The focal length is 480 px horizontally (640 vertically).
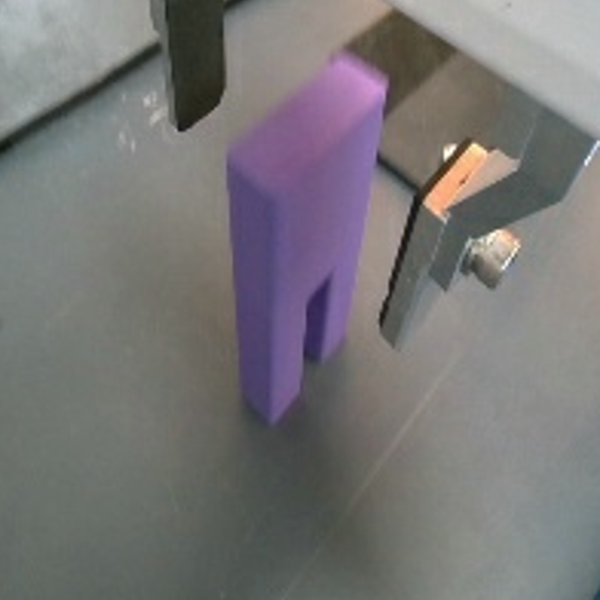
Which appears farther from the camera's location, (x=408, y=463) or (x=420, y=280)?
(x=408, y=463)

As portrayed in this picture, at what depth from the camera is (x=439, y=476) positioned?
19.9cm

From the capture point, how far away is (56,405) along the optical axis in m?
0.201

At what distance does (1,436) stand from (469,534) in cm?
19.3

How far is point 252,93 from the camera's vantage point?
0.314 meters

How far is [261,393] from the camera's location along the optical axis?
0.633ft

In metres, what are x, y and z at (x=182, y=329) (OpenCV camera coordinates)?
(-0.056, 0.010, 0.224)

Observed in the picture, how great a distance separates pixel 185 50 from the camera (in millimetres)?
138

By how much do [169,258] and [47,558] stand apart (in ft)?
0.387

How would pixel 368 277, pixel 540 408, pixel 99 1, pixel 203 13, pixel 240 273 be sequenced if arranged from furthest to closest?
pixel 99 1, pixel 368 277, pixel 540 408, pixel 240 273, pixel 203 13

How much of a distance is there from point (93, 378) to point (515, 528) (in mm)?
181

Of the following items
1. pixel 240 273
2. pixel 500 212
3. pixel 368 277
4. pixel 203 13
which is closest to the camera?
pixel 500 212

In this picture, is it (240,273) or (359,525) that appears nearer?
(240,273)

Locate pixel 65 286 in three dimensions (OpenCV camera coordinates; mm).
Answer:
(-118, -5, 232)

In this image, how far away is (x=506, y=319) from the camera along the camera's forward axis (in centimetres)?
23.8

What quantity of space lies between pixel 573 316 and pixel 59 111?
0.304 metres

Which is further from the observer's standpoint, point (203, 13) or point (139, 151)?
point (139, 151)

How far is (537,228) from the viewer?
0.881 feet

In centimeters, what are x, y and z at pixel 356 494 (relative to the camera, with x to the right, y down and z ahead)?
(2.2, 5.8, 19.3)

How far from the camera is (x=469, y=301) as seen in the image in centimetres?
24.2

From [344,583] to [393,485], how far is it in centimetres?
3.6

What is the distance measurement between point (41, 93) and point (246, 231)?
0.215 meters

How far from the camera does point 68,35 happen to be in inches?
11.40
